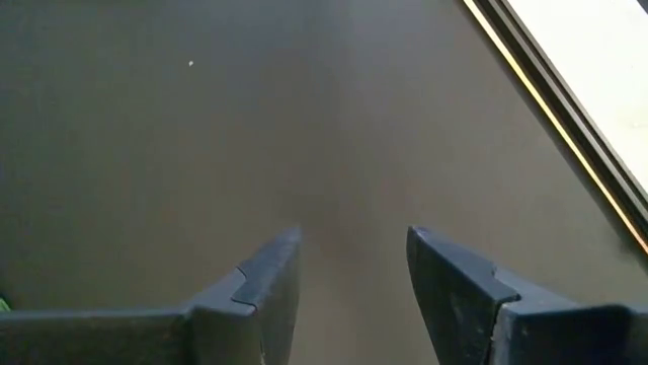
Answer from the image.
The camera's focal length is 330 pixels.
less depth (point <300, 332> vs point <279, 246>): point <279, 246>
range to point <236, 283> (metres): 0.066
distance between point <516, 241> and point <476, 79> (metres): 0.188
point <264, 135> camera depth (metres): 0.363
